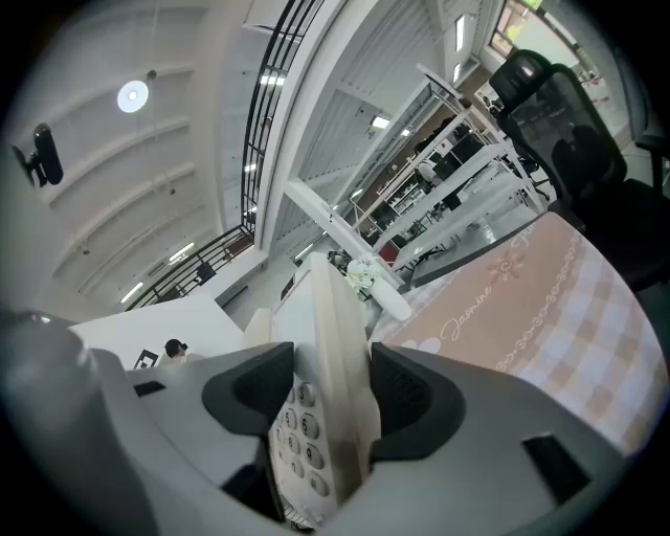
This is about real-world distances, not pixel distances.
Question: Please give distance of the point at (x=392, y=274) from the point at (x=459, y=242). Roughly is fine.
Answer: 4 ft

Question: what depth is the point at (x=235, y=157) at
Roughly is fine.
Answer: 14 ft

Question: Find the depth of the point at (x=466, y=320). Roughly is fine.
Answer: 1 ft

